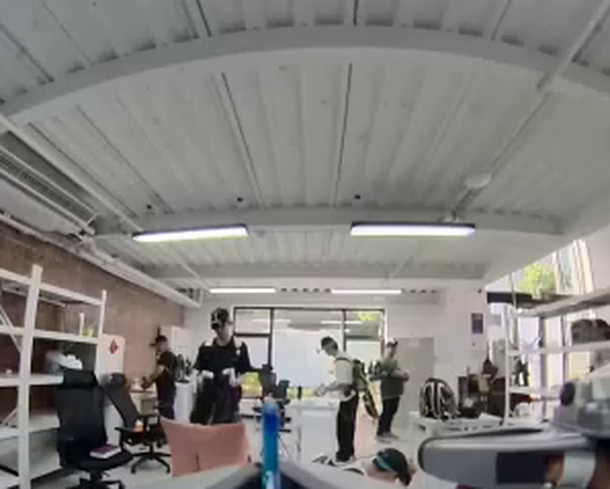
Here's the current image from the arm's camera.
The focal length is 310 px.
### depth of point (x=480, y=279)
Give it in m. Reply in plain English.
The estimated depth of point (x=480, y=279) from the camera is 4.72 meters.

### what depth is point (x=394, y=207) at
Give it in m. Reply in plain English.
Judging by eye, point (x=394, y=207) is 3.22 meters from the camera.

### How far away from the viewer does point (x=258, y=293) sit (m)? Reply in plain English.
In this image, the depth of point (x=258, y=293) is roughly 4.96 meters.

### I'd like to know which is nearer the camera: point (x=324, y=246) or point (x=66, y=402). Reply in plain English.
In the comparison between point (x=324, y=246) and point (x=66, y=402), the closer to the camera is point (x=66, y=402).

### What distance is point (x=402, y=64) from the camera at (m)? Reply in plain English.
Along the camera's viewing axis, point (x=402, y=64) is 1.68 meters out.

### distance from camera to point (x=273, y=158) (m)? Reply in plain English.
Point (x=273, y=158) is at a depth of 2.52 meters.

